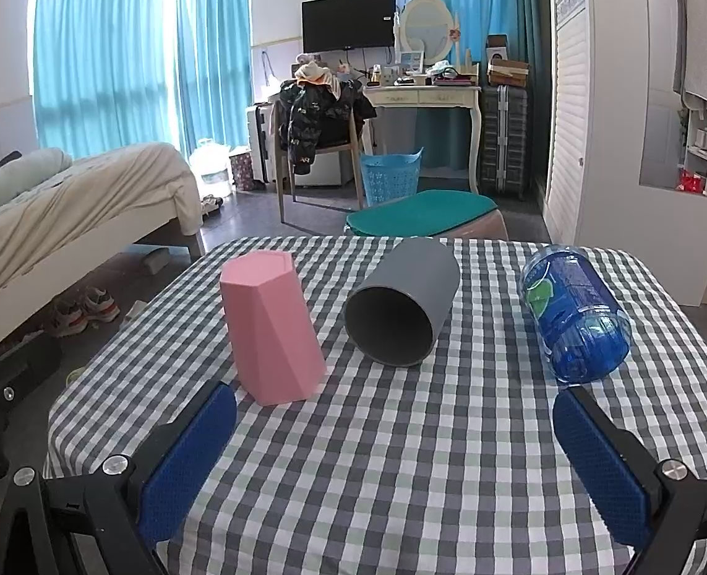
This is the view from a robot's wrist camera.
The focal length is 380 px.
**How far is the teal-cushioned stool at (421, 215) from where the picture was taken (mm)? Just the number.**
705

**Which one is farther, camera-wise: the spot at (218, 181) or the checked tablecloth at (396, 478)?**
spot at (218, 181)

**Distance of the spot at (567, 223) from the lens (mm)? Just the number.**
1254

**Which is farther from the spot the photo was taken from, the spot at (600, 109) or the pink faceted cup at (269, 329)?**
spot at (600, 109)

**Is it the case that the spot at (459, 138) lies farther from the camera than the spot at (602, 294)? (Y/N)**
Y

